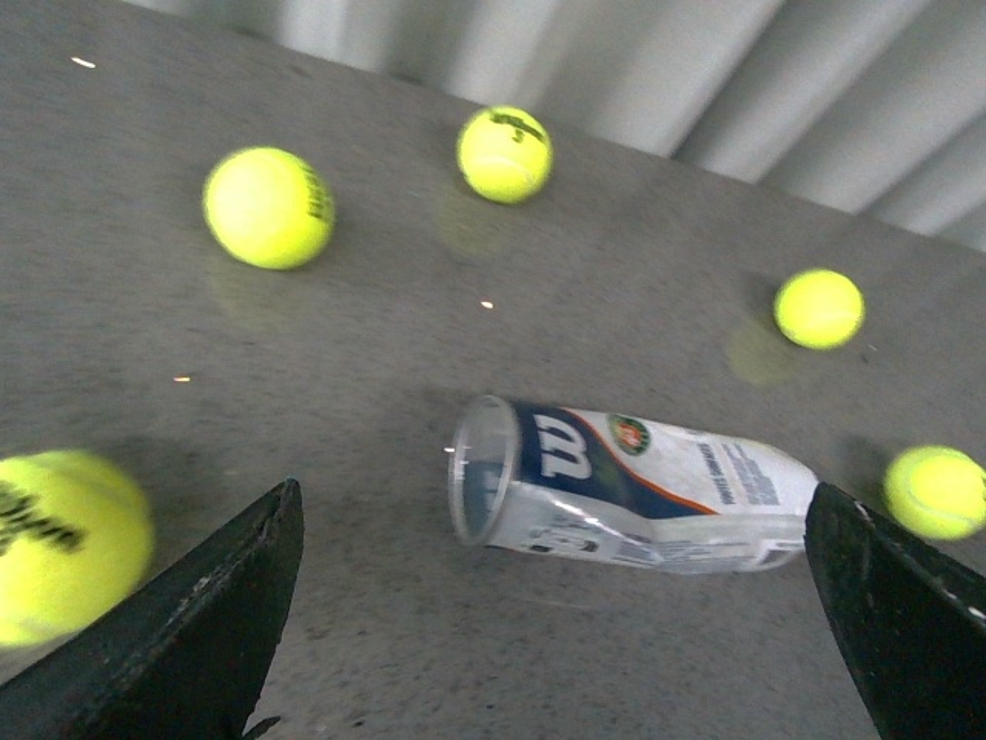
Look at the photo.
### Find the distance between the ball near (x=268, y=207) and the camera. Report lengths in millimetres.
The ball near (x=268, y=207) lies at roughly 332 millimetres from the camera.

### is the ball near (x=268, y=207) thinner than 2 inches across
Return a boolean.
false

